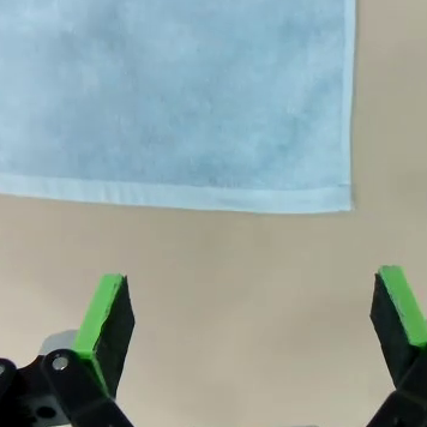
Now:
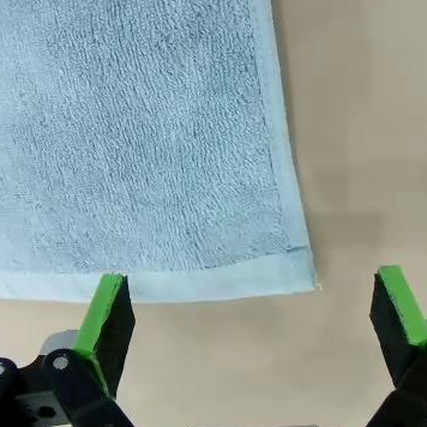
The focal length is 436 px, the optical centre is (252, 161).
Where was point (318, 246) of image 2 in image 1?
[355, 187]
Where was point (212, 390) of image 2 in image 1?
[266, 292]
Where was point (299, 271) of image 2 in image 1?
[342, 202]
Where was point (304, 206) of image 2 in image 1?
[352, 162]
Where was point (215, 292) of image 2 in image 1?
[291, 209]
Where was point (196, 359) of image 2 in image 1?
[263, 262]
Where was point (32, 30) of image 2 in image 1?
[227, 39]
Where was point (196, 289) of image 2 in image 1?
[280, 207]
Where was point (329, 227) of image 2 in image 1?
[362, 176]
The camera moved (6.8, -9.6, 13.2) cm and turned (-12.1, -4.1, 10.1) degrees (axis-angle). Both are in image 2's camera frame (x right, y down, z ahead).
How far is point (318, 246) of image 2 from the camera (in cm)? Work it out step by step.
Same point in image 1: (355, 187)
Lens distortion: small
Without the rotation = (355, 187) rotated by (12.1, 4.1, -10.1) degrees = (385, 72)
Parallax in y = 72 - 246 = -174 px
Pixels from centre = 72 - 161 = -89 px
Depth = (focal length * move down - pixels from centre * move ahead) / parallax = (436 * (-9.6) - (-89) * 13.2) / (-174) = (-4185.6 - (-1174.8)) / (-174) = -3010.8 / (-174) = 17.3 cm
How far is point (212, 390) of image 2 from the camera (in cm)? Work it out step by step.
Same point in image 1: (266, 292)
Lens distortion: too large to triangulate
Depth by eye ≈ 21.0 cm
